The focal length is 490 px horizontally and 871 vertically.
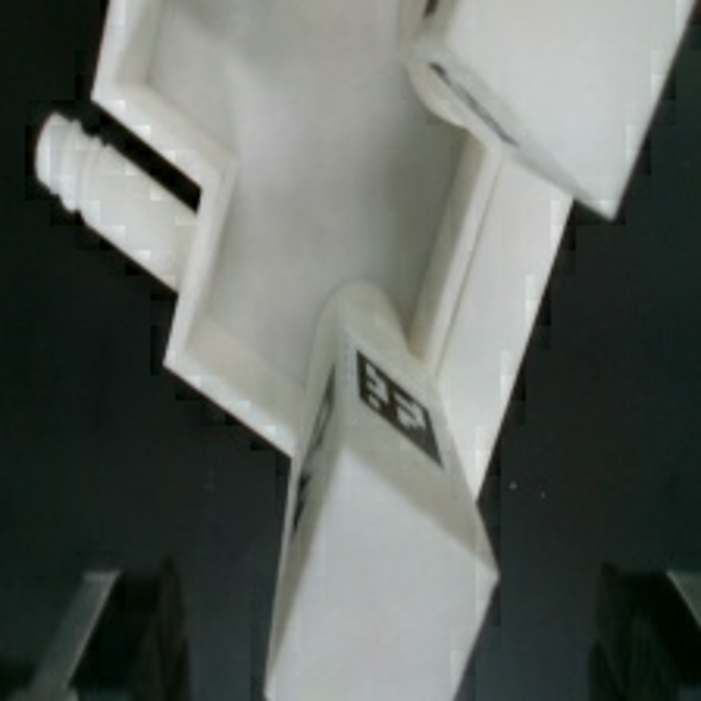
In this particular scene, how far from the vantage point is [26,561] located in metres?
0.182

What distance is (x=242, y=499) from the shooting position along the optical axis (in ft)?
0.594

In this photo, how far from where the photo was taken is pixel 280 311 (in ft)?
0.547

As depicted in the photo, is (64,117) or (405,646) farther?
(64,117)

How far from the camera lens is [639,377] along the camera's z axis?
0.178 m

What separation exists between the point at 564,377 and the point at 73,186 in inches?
6.41

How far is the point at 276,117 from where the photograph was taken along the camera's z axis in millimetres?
157

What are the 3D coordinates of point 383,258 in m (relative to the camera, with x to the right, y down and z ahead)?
(0.009, -0.016, 0.165)

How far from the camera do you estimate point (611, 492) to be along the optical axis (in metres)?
0.185

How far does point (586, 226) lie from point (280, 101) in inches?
4.14

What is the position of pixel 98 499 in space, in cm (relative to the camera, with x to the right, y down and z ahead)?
(-9.3, 3.1, 17.9)

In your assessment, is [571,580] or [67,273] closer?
[67,273]

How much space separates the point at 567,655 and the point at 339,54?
155mm

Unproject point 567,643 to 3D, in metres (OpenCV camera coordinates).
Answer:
(0.083, 0.066, 0.195)

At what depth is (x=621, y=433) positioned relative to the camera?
0.595 ft

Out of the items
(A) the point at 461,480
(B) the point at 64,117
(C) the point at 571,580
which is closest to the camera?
(A) the point at 461,480

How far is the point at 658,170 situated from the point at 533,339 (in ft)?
0.167

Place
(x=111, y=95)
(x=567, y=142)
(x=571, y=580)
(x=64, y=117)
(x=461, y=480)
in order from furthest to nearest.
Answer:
(x=571, y=580) > (x=64, y=117) > (x=111, y=95) > (x=461, y=480) > (x=567, y=142)

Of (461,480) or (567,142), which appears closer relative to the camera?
(567,142)

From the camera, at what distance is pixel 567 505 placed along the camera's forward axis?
0.608ft

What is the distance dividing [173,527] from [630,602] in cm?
15.3

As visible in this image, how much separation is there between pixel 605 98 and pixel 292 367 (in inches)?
4.56

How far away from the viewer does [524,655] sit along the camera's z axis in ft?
0.639
